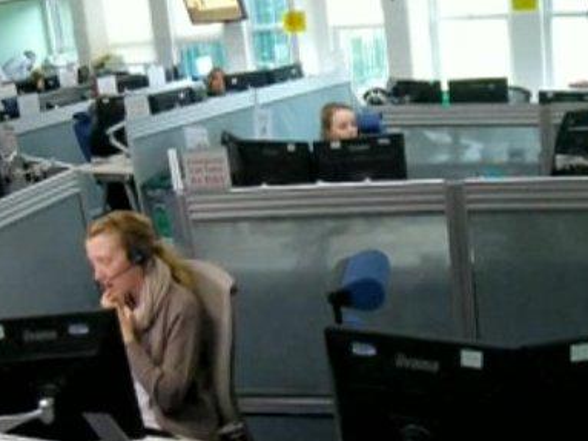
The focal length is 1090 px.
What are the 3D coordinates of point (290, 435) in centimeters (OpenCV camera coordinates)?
(-1, 99, 495)

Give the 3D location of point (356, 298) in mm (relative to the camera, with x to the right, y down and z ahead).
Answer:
(214, 268, 3723)

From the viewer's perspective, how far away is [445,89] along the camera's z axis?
8.82 metres

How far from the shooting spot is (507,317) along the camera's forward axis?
4.81 m

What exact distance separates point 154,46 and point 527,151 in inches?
359

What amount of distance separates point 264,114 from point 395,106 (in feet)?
4.16

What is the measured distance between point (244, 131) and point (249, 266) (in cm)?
343

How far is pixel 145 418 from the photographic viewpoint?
11.7ft

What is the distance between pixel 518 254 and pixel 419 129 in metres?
2.89

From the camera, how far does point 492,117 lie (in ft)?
23.4

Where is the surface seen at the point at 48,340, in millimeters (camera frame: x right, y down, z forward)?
(-658, 320, 2893)

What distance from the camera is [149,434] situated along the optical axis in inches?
132

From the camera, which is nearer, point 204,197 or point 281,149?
point 204,197

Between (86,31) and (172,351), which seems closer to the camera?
(172,351)

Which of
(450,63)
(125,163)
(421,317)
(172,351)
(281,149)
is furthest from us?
(450,63)

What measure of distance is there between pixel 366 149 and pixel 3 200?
1.85 meters

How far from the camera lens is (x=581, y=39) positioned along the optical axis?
1152 cm

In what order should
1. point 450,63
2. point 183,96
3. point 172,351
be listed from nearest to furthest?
1. point 172,351
2. point 183,96
3. point 450,63

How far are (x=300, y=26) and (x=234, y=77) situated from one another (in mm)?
2298

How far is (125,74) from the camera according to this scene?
39.6ft

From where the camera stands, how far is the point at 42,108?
10857mm

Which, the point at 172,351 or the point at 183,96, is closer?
the point at 172,351

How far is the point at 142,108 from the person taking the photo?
827 centimetres
